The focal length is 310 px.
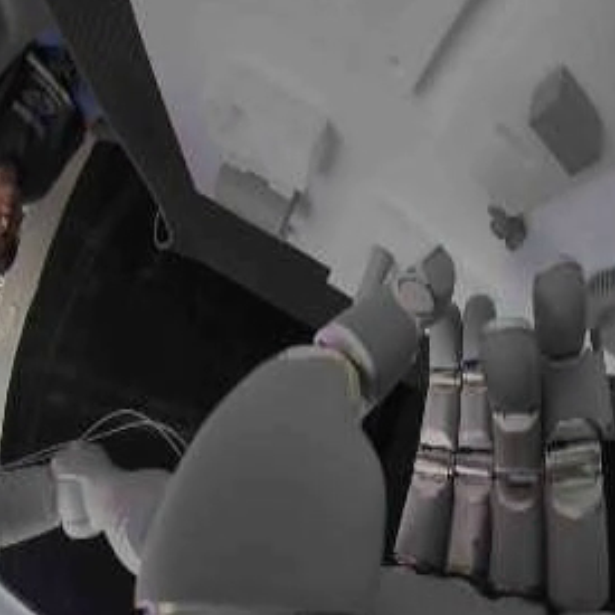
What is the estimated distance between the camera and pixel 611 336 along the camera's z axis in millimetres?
106

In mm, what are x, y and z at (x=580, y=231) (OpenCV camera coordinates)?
(123, -37, 102)

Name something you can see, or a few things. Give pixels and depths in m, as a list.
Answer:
- small dark peg (506, 224): 0.124 m

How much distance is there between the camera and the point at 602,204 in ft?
0.277

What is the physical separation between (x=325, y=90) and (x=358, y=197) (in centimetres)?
7.0

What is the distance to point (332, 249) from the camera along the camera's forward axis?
283mm

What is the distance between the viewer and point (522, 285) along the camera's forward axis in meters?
0.160

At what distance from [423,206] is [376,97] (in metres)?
0.062

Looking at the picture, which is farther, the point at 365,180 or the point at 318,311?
the point at 318,311

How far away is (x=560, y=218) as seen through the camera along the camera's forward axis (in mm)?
107

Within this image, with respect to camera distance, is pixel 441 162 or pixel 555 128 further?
pixel 441 162

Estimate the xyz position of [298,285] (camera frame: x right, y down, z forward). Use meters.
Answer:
(-0.014, -0.027, 0.461)

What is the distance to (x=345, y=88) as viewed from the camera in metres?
0.131

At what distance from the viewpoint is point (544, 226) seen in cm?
11.7

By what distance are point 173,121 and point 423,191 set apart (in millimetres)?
198

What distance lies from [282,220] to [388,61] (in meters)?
0.132

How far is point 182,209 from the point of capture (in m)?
0.420

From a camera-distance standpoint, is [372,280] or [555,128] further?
[372,280]
